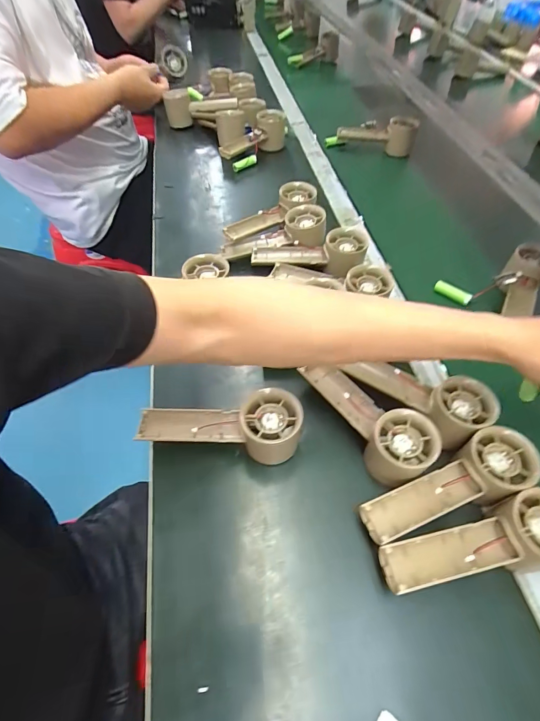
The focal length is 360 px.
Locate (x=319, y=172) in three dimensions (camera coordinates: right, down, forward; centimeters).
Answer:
(10.0, -37.6, 74.2)

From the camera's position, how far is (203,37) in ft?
4.602

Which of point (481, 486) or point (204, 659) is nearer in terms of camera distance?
point (204, 659)

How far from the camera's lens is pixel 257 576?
0.297 metres

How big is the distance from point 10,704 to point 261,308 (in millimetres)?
410

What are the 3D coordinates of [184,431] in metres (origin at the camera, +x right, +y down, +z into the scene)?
(-0.082, 0.069, 0.351)

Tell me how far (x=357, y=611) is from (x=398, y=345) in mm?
213

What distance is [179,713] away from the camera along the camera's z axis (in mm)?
245

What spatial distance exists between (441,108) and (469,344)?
1.016 meters

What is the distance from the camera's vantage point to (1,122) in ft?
2.182

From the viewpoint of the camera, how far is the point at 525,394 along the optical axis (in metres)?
0.358

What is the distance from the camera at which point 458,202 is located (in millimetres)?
669

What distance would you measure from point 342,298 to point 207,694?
0.306 meters

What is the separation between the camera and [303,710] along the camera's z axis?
24.5 cm

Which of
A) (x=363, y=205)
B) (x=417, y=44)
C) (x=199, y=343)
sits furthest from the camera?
(x=417, y=44)

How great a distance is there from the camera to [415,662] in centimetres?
25.9

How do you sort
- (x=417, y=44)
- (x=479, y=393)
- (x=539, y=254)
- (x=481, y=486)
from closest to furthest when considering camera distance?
(x=481, y=486)
(x=479, y=393)
(x=539, y=254)
(x=417, y=44)

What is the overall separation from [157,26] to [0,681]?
1.780 meters

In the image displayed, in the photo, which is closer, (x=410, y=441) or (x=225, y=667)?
(x=225, y=667)

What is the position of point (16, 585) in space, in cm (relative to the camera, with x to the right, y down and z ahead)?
(-25.0, 22.3, 35.7)

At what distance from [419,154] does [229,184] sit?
0.396 metres

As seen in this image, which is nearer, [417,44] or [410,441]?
[410,441]

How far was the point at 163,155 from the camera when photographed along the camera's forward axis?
79.2 centimetres
